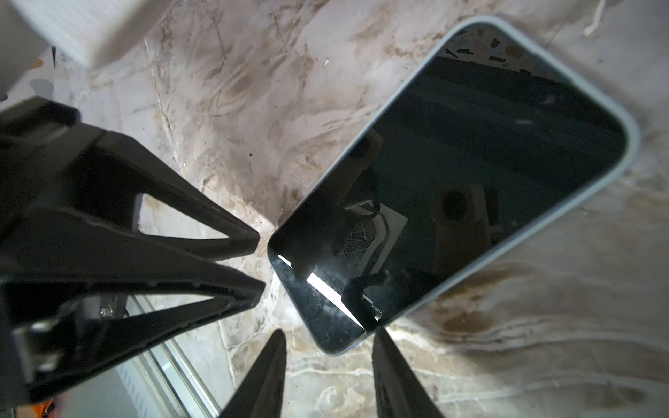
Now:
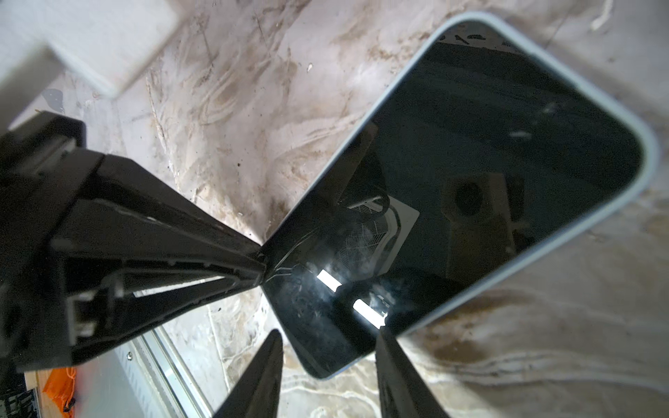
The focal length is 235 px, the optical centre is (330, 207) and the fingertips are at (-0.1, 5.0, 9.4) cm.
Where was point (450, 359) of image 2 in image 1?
[458, 330]
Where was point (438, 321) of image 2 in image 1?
[446, 296]
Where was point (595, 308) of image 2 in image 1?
[586, 275]
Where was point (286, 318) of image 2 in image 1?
[300, 299]
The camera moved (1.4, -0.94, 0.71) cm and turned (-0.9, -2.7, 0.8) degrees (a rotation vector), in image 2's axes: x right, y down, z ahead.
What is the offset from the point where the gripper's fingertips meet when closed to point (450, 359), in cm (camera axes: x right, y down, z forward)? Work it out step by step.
Match in image 1: (458, 330)
Lens distortion: small
Corrected for the turn = (458, 330) rotated by (0.9, 2.7, -0.8) degrees = (473, 327)
Shift in y = 327 − 359 = -32 px
Pixels from centre = 327 − 207 = 120 px
Depth = (focal length × move down − pixels from centre × move ahead) / shift = (235 × (-0.94) − 120 × 0.71) / (-32) = (-220.9 − 85.2) / (-32) = -306.1 / (-32) = 9.6 cm
Right of the camera ≈ 4.9 cm
Down from the camera ≈ 5.8 cm
From the fingertips = (right, down, depth) − fingertips = (4.9, 5.8, 9.6) − (-0.1, 5.0, 9.4) = (5.0, 0.8, 0.2) cm
Between the fingers? maybe
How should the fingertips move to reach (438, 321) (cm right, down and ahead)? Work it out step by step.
Match in image 1: (446, 296)
Lens distortion: small
Corrected for the turn = (446, 296) rotated by (0.9, 2.7, -0.8) degrees = (461, 292)
Shift in y = 292 − 321 = -29 px
Pixels from centre = 292 − 207 = 85 px
Depth = (focal length × move down − pixels from centre × move ahead) / shift = (235 × (-0.94) − 85 × 0.71) / (-29) = (-220.9 − 60.35) / (-29) = -281.25 / (-29) = 9.7 cm
Right of the camera ≈ 4.4 cm
Down from the camera ≈ 4.4 cm
From the fingertips = (right, down, depth) − fingertips = (4.4, 4.4, 9.7) − (-0.1, 5.0, 9.4) = (4.5, -0.6, 0.3) cm
Between the fingers? maybe
